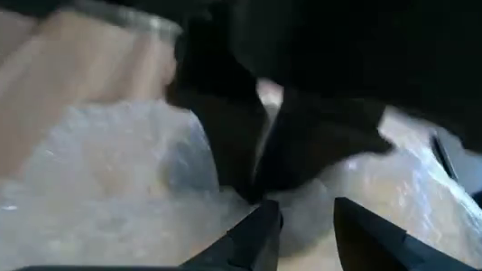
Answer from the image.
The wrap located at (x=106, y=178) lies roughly 189 millimeters from the fingertips.
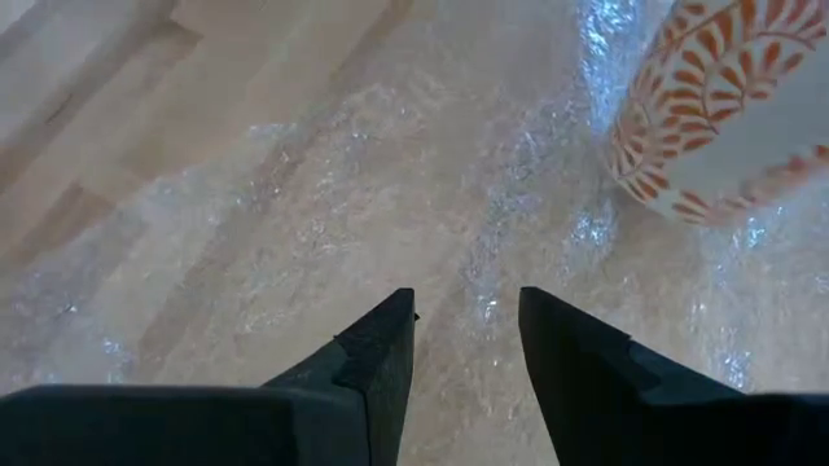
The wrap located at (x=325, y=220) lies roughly 109 millimeters from the fingertips.
